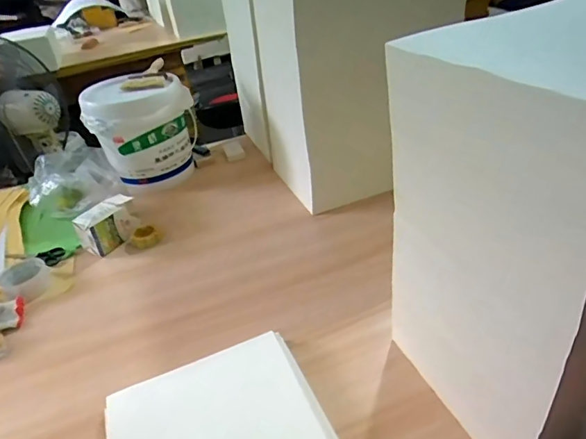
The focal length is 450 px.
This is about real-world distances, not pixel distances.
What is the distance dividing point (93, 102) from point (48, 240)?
331 mm

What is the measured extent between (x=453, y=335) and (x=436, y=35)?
1.095 ft

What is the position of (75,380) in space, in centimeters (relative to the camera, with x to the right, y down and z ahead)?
(-34.2, 25.4, 71.1)

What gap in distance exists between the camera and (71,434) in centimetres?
64.5

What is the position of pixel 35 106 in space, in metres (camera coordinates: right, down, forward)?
(-0.695, -0.304, 1.219)

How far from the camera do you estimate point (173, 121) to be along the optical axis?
1122 millimetres

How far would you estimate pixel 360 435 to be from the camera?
593mm

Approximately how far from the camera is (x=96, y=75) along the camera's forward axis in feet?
7.16

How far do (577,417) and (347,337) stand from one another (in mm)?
330

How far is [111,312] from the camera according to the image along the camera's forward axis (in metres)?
0.82

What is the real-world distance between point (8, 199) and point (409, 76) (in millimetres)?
1093

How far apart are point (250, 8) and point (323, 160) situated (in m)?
0.38

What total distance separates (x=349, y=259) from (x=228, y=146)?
1.870 ft

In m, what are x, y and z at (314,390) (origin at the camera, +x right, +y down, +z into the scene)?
(0.031, 0.244, 0.645)

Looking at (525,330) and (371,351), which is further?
(371,351)

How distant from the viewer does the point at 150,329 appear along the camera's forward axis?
2.594 ft

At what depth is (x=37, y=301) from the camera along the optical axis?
0.87m

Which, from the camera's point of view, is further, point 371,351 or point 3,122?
point 3,122

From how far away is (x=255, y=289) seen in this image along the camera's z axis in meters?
0.85

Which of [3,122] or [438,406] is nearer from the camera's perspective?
[438,406]

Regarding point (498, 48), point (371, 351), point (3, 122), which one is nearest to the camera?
point (498, 48)

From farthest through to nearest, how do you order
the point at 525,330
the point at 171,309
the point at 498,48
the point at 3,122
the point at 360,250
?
the point at 3,122
the point at 360,250
the point at 171,309
the point at 498,48
the point at 525,330

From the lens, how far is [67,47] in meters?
2.52
